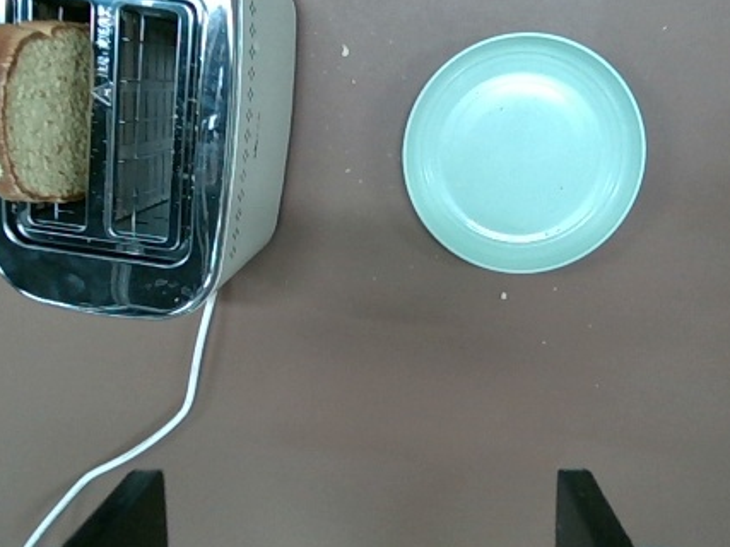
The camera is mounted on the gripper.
Lining the jaws up with the toaster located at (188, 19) requires a translation of 11.5 cm to the left and 16.6 cm up.
The Euclidean distance from the gripper fingertips to the slice located at (33, 76) is 31.9 cm.
From the fingertips, the distance to the darker crust located at (7, 38) comes to 32.2 cm.
Along the gripper's pointing direction, the toaster lies ahead of the fingertips by 23.1 cm.
